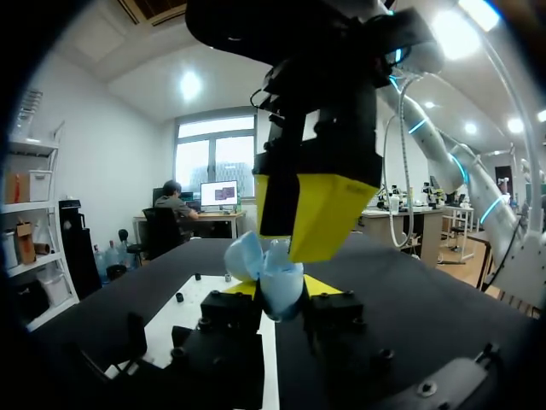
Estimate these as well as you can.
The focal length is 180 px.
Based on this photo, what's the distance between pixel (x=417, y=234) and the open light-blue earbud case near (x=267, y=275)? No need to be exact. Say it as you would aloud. one hundred eighty-eight centimetres
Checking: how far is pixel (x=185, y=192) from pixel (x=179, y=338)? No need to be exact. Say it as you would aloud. three hundred one centimetres
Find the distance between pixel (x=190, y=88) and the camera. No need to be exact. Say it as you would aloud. one hundred eighty-two centimetres
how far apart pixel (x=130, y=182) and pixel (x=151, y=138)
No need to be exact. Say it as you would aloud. eighty-nine centimetres
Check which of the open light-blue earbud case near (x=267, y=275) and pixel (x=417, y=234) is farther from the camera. pixel (x=417, y=234)
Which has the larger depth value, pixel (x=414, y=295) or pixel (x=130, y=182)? pixel (x=130, y=182)
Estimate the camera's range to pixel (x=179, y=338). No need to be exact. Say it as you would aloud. ten centimetres
